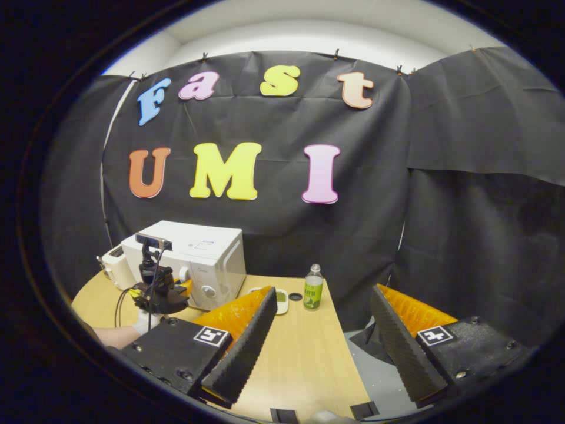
### How far from the camera would you say the worktop at (298, 359) is?
35.6 cm

### What's the camera's distance to the point at (358, 317)?
94.9 cm

### The point at (216, 135) is how far from the camera?
82.8 cm

### Guess how far the point at (271, 140) is from the lens.
84.3 cm

### I'm checking: the point at (339, 161) further than 40 cm from the camera? (Y/N)
Y

